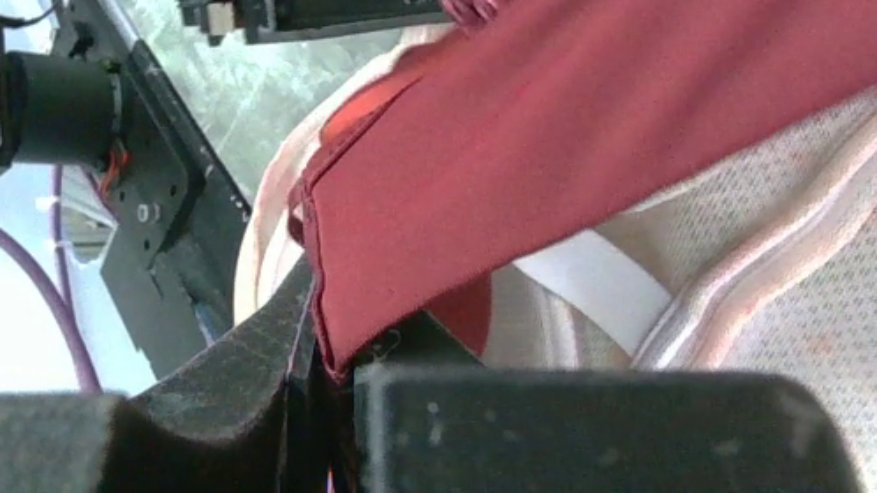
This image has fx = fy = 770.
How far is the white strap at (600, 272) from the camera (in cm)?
22.2
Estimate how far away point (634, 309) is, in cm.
21.6
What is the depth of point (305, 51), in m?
0.35
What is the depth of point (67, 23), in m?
0.49
